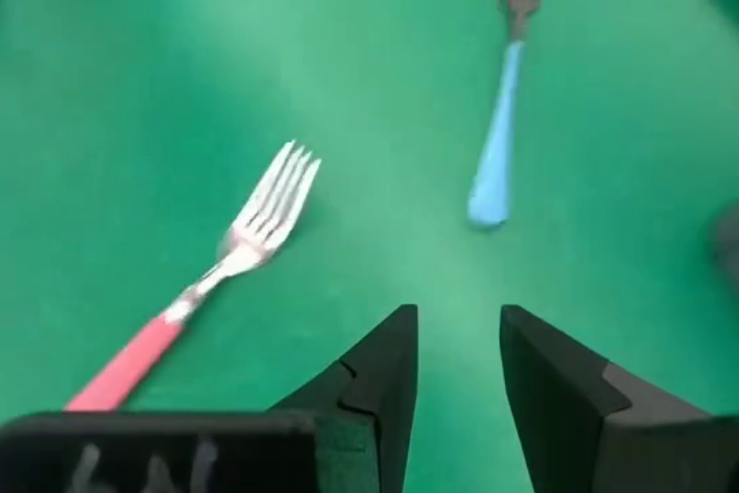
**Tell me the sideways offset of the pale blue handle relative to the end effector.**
Right: 2.5 cm.

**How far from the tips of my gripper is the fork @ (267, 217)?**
15.2 cm.

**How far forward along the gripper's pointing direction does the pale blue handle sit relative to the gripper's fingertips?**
13.2 cm.

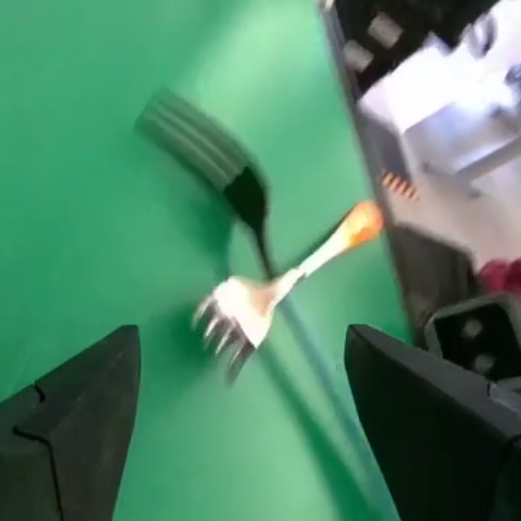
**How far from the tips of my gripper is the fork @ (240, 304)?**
5.2 cm.

